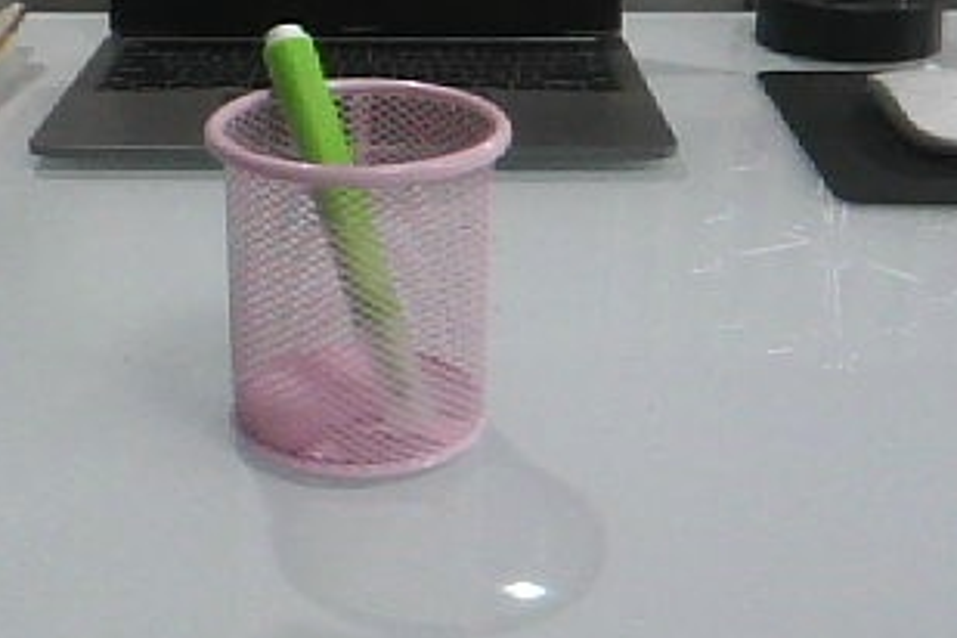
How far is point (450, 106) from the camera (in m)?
0.476
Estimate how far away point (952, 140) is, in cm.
69.3
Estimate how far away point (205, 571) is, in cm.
41.7
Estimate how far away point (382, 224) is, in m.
0.421
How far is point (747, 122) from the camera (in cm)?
77.7
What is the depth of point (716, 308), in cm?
57.1
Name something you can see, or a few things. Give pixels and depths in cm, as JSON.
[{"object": "green highlighter pen", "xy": [311, 97], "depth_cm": 46.8}, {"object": "pink mesh pen holder", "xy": [360, 212], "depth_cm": 41.9}, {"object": "white computer mouse", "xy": [949, 109], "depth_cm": 70.6}, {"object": "black mouse pad", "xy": [862, 137], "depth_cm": 73.8}]
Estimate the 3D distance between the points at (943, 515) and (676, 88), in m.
0.435
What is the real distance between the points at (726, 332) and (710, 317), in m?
0.016
